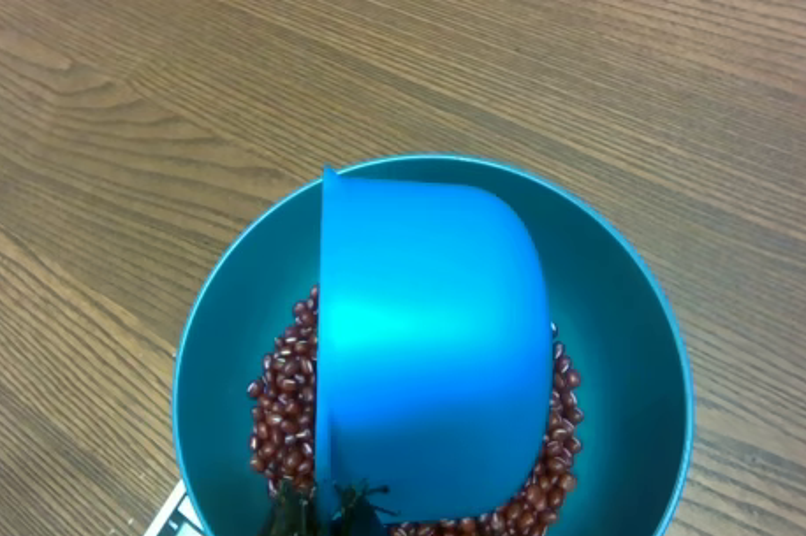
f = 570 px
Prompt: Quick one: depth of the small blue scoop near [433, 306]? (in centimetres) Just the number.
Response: 10.6

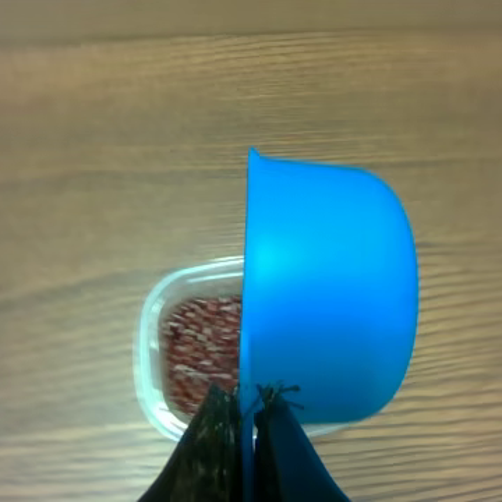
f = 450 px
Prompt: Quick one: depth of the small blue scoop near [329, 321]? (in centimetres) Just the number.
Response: 10.6

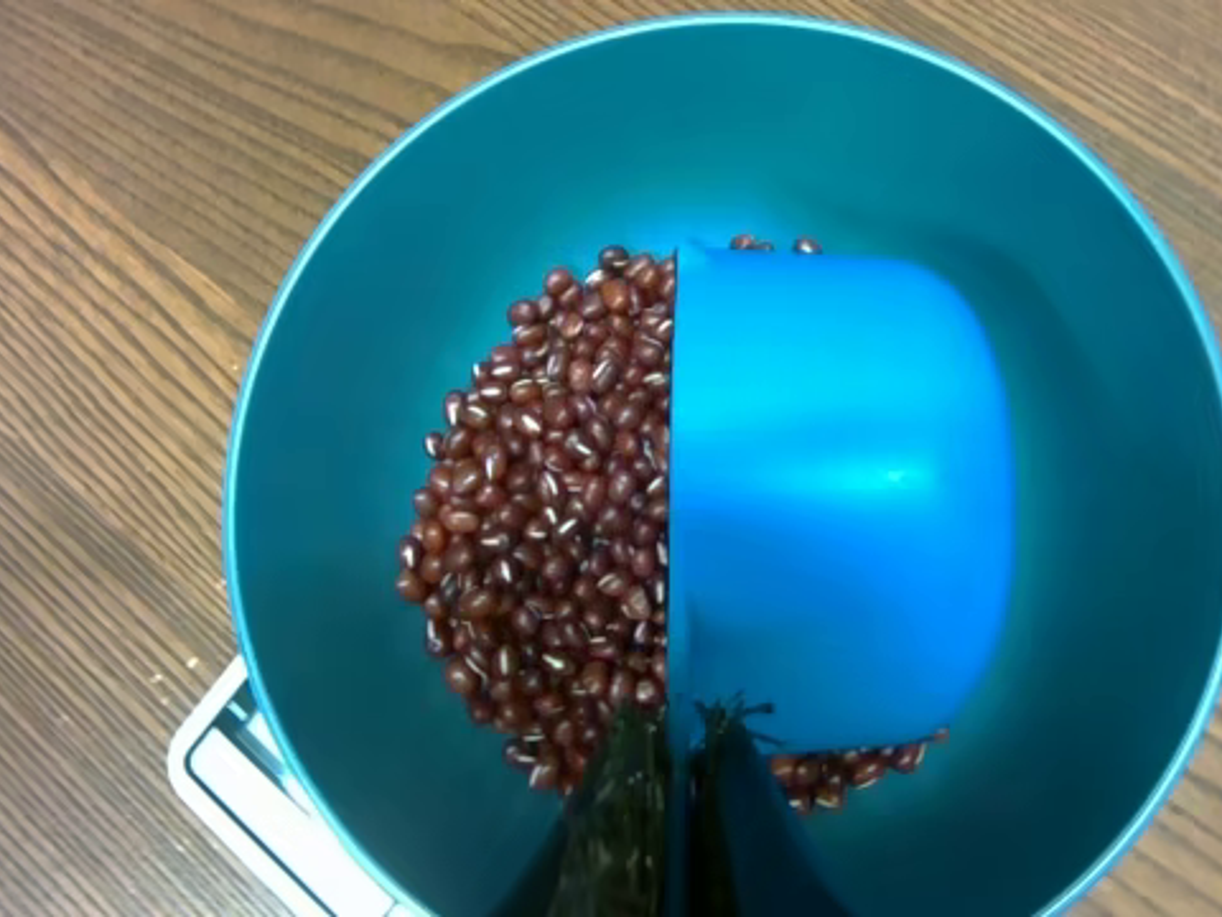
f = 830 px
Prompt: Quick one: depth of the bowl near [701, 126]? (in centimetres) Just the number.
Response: 17.0

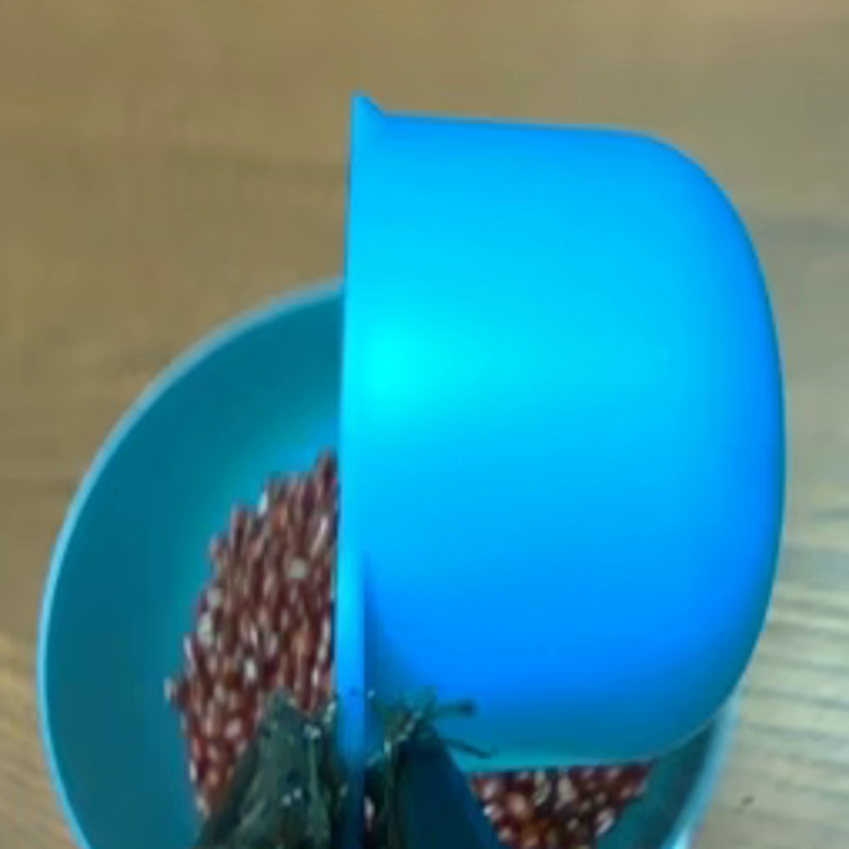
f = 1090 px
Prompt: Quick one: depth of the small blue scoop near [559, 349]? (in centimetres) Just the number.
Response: 10.7

